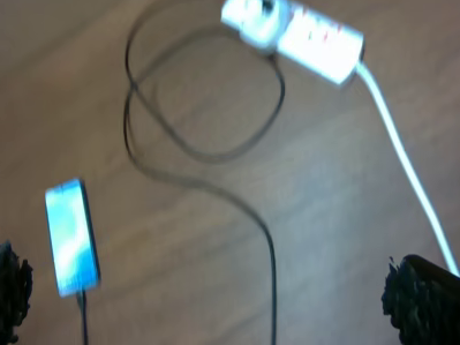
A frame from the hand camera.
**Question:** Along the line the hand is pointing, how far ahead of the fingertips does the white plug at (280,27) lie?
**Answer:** 429 mm

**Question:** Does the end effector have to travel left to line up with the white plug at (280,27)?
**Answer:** No

